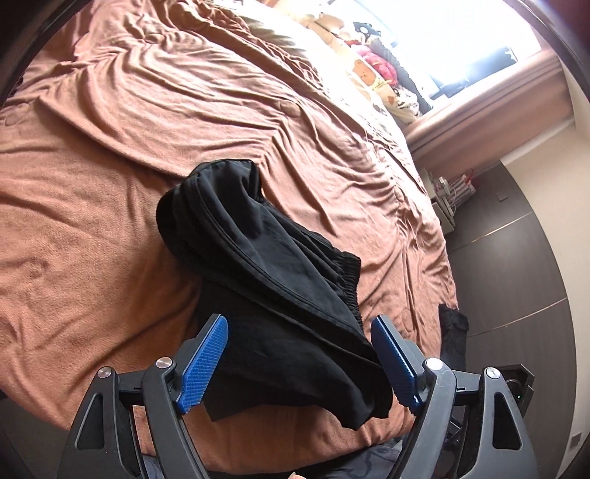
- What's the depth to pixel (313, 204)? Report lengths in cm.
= 33.9
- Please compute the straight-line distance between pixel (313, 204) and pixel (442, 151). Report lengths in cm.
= 160.5
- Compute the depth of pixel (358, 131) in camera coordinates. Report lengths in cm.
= 57.6
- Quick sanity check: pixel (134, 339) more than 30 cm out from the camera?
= no
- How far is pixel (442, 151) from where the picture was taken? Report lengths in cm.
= 131.1
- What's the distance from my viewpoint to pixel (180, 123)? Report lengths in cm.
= 24.2
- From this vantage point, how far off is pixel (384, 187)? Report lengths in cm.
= 55.0
